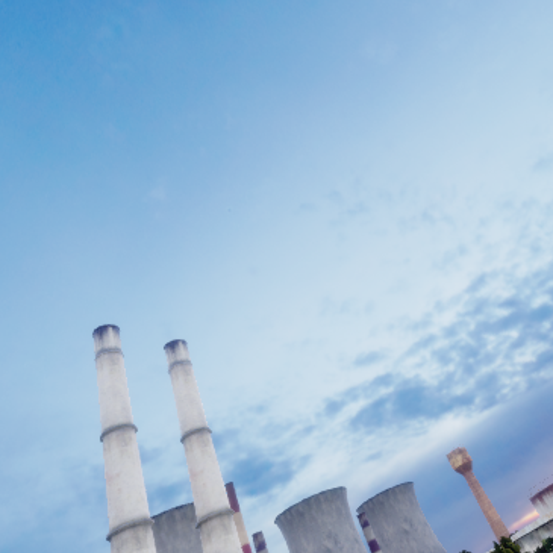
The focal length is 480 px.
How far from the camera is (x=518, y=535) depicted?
53.7m

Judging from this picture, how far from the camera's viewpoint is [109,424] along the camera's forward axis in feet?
116

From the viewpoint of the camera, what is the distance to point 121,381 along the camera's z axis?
37526 millimetres

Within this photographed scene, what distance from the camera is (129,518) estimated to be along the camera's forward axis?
31668 millimetres

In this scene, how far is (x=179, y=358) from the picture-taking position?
144ft

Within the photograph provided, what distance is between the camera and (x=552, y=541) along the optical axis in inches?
1462

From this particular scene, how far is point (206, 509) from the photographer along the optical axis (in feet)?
120
